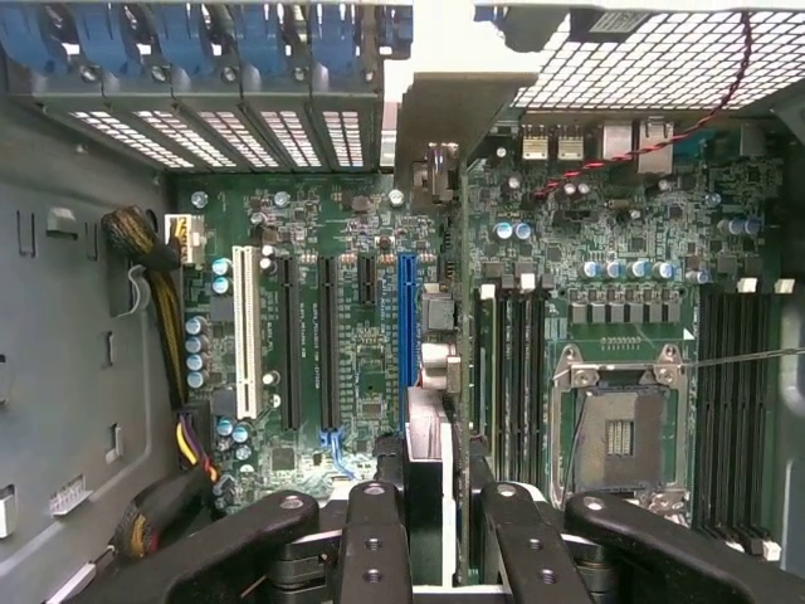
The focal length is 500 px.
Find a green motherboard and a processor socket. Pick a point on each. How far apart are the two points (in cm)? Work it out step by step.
Green motherboard: at (341, 252), depth ≈ 25.7 cm
Processor socket: at (619, 434), depth ≈ 27.0 cm
Gap in the image plane ≈ 18.0 cm
Depth gap = 27.0 - 25.7 = 1.3 cm
Total distance = sqrt(gap in the image plane^2 + depth gap^2) = sqrt(18.0^2 + 1.3^2) = 18.0 cm
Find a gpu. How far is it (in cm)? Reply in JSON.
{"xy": [428, 467], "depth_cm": 11.9}
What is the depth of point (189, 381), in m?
0.249
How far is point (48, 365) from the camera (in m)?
0.162
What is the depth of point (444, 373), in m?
0.135
